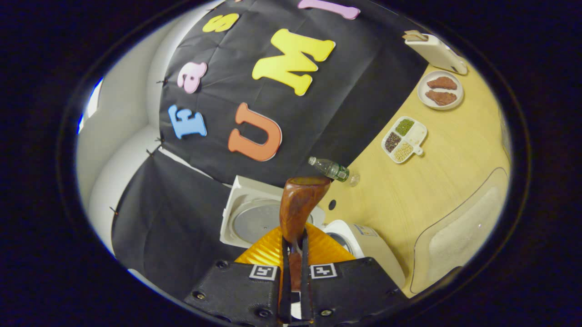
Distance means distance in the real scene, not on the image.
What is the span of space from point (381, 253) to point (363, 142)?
0.579 metres

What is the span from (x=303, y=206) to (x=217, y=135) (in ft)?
2.622

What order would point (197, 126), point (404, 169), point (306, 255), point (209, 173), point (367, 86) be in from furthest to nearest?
1. point (209, 173)
2. point (197, 126)
3. point (367, 86)
4. point (404, 169)
5. point (306, 255)

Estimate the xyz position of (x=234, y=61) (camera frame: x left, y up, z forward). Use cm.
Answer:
(28.5, 58.7, 49.4)

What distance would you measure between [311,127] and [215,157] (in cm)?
58.9

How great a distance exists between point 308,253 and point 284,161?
0.688 meters

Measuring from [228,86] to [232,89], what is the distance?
3.2 cm

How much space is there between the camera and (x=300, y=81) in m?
0.536

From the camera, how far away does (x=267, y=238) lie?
0.107 m

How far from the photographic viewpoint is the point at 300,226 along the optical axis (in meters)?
0.101

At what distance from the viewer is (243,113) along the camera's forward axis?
663mm

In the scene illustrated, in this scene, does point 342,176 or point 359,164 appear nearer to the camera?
point 342,176

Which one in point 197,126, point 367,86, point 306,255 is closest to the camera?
point 306,255

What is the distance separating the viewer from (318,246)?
0.304 ft

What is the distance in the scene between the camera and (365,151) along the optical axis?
606 millimetres

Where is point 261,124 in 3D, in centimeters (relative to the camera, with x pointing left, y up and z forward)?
(15.0, 23.0, 68.5)

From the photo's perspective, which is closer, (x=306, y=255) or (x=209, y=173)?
(x=306, y=255)

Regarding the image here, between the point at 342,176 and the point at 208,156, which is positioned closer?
the point at 342,176

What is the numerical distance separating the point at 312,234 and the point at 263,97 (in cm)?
67.1

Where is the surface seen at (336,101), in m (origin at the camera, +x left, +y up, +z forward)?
(-0.196, 0.318, 0.564)

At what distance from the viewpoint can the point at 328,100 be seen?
56.8 cm

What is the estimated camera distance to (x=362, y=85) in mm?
480

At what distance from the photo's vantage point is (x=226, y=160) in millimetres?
798
